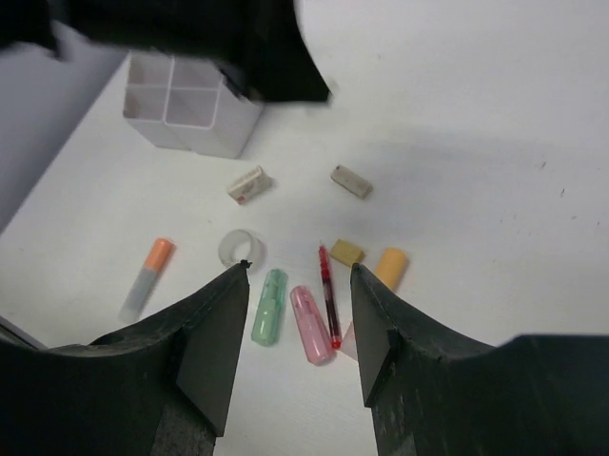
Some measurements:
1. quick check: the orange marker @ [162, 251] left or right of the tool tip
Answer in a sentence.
Compared with the jaws, the orange marker @ [162, 251] is off to the left.
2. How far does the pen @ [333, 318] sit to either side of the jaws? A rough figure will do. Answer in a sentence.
In the left-right direction, the pen @ [333, 318] is displaced from the claw by 3 centimeters to the right.
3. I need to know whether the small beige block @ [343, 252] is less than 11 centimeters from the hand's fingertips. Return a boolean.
False
